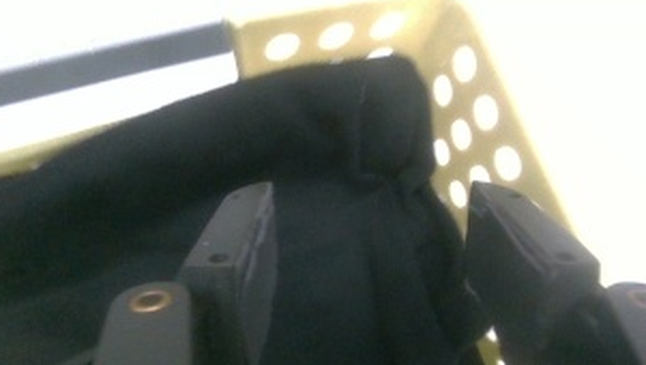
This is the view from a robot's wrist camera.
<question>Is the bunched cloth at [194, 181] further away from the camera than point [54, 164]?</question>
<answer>yes</answer>
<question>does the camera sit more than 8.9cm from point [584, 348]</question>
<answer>no</answer>
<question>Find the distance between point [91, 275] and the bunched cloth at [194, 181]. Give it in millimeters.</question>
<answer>about 43mm</answer>
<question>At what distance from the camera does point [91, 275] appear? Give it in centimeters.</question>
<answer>about 14.1cm</answer>
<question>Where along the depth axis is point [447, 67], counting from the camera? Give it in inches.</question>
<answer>about 5.3in</answer>
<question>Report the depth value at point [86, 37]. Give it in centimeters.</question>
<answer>about 11.3cm</answer>
